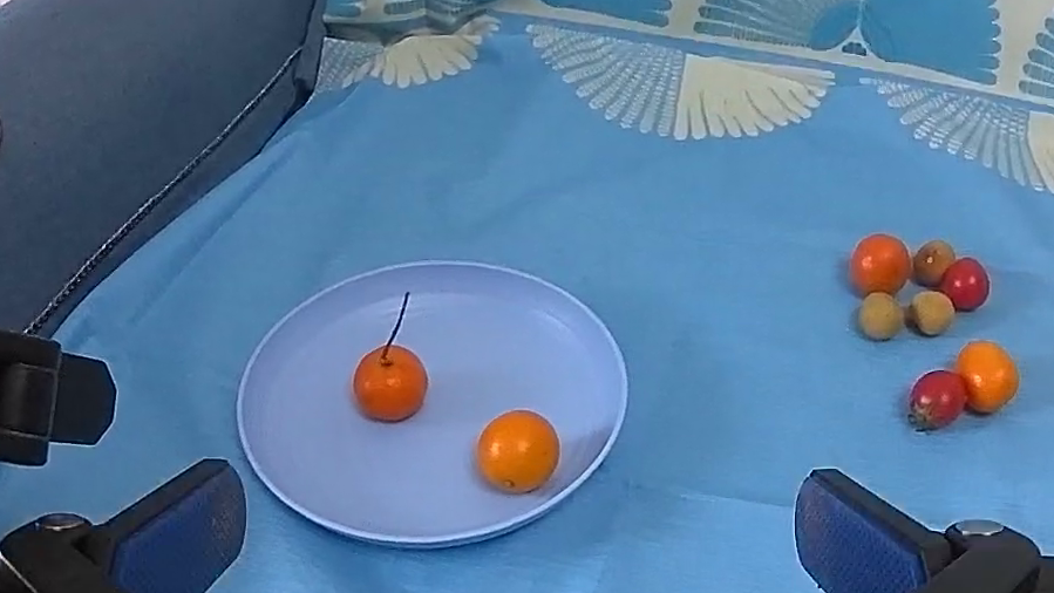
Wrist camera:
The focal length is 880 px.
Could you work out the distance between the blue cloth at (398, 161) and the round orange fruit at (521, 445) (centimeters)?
Around 29.4 cm, point to point.
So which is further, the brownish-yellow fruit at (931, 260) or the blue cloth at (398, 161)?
The more distant is the blue cloth.
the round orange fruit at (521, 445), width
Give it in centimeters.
Probably around 3.6 cm.
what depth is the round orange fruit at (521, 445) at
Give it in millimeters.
Close to 378 mm.
